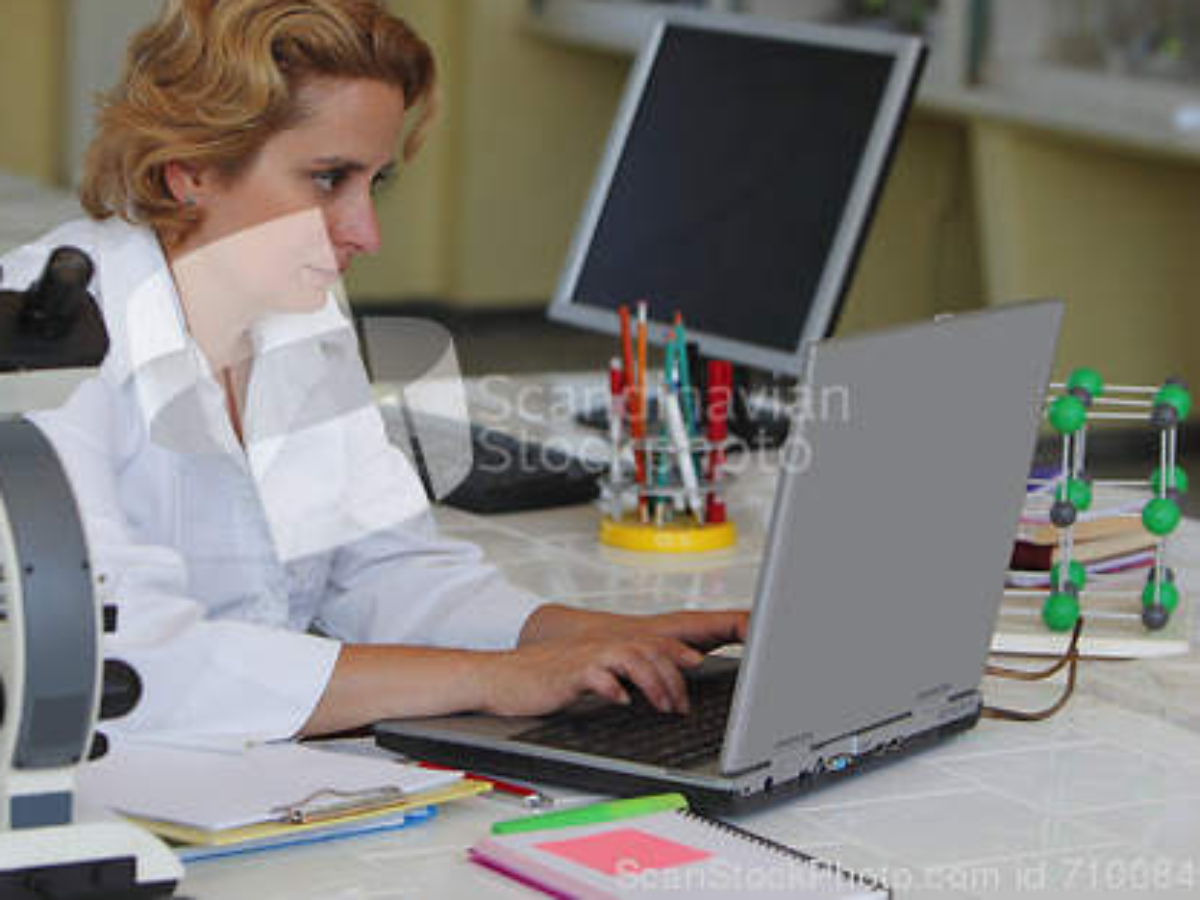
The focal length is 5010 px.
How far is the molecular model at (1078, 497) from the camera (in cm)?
383.6
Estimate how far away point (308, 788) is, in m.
3.480
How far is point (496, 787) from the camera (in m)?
3.524
